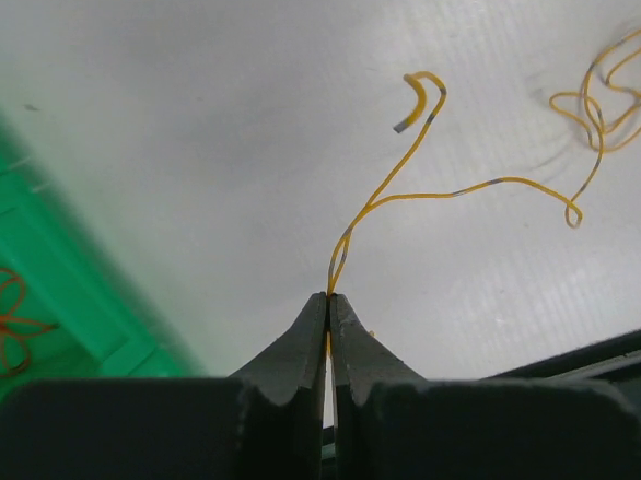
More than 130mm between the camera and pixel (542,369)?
Yes.
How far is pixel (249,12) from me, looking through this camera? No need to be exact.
195mm.
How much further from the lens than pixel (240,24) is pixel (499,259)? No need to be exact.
44mm.
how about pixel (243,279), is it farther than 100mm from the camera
Yes.
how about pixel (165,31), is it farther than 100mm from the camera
Yes.
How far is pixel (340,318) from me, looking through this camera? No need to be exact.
114mm.
